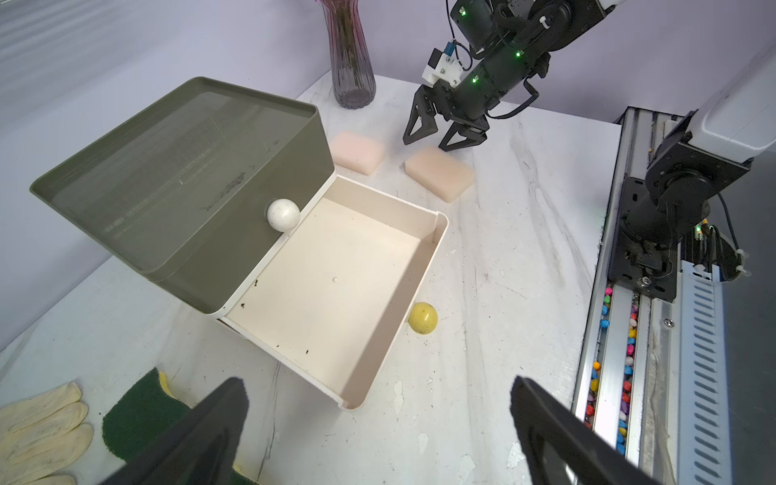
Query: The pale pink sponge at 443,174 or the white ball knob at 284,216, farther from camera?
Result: pale pink sponge
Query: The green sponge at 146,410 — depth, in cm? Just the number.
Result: 31.8
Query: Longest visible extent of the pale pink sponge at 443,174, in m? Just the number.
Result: 0.123
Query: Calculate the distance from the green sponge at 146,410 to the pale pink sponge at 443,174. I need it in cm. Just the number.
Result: 52.5
